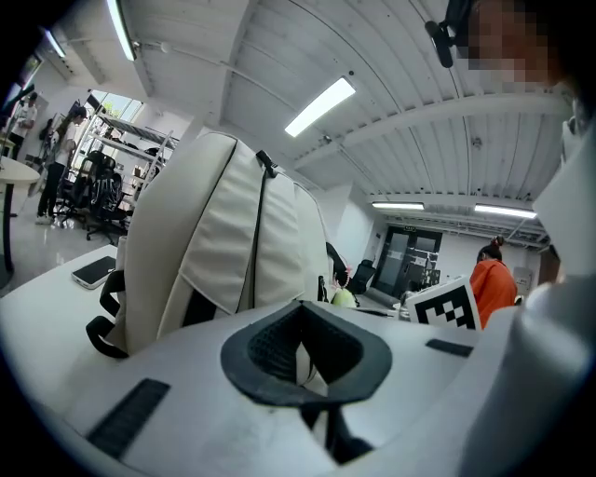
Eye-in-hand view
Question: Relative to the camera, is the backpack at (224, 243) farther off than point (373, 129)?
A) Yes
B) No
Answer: B) No

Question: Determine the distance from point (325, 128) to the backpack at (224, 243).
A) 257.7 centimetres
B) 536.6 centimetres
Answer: A) 257.7 centimetres

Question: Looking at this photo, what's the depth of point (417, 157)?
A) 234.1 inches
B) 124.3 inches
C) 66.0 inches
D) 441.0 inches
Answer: C) 66.0 inches

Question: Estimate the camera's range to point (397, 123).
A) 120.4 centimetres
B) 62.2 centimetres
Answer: A) 120.4 centimetres

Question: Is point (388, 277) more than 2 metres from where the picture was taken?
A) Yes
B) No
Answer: A) Yes

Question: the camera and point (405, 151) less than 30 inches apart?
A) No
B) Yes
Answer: A) No

